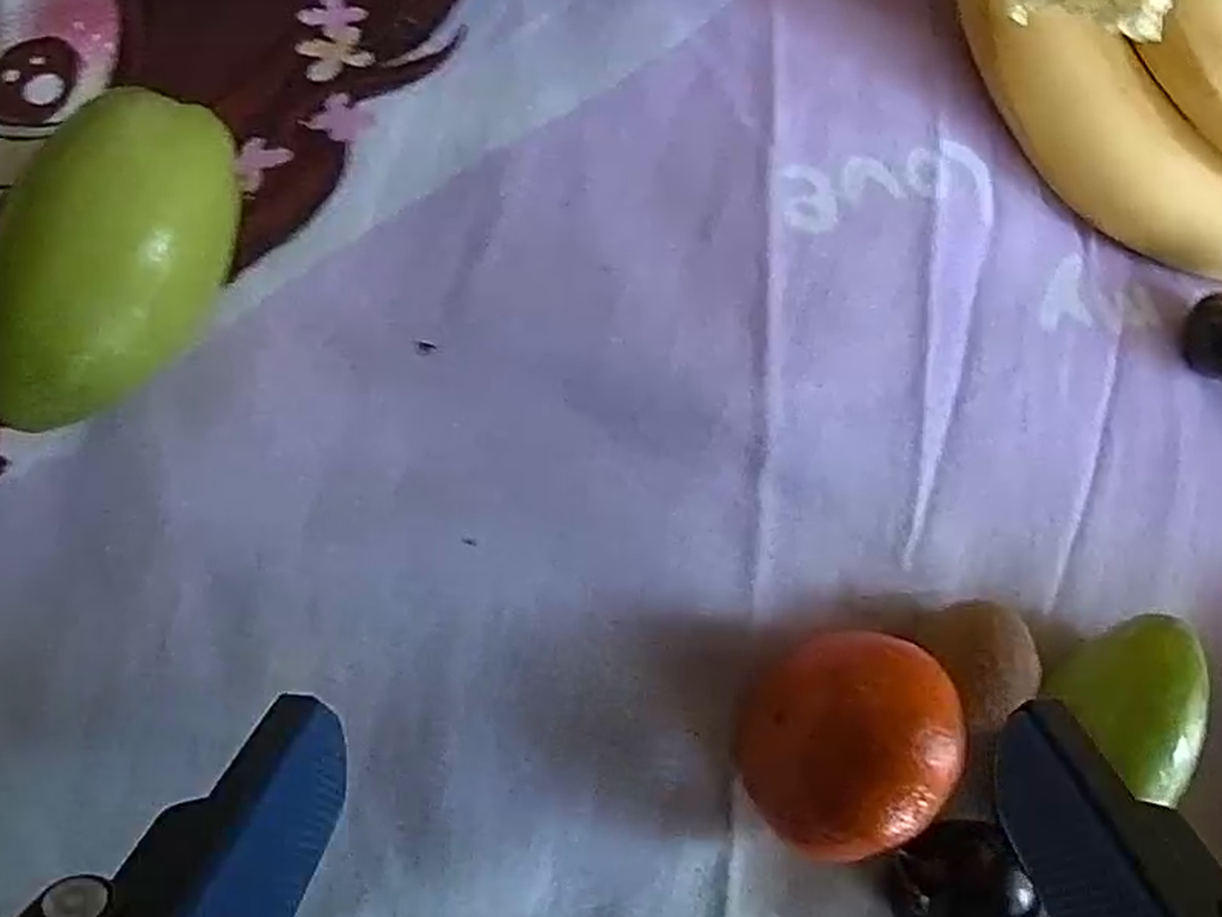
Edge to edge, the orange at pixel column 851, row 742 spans 3.5 cm.
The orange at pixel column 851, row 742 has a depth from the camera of 13.1 cm.
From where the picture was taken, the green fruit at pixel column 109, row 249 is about 10.7 cm away.
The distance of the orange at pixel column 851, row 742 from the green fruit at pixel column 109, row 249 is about 12.4 cm.
